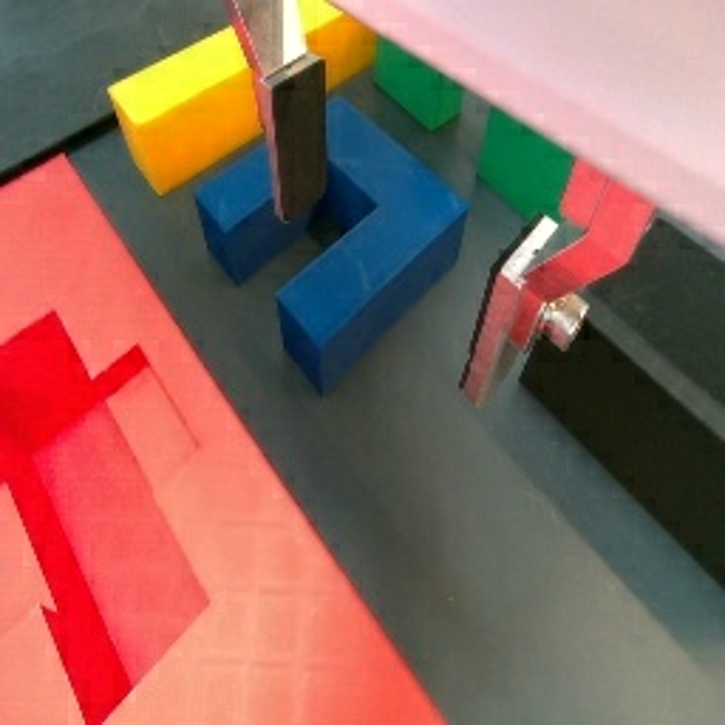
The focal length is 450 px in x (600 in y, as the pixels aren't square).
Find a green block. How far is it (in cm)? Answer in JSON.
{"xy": [429, 97], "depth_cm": 28.8}
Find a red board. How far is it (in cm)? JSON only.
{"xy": [154, 564], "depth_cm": 16.6}
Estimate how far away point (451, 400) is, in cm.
20.9
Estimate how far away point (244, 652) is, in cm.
11.4
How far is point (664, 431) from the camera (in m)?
0.164
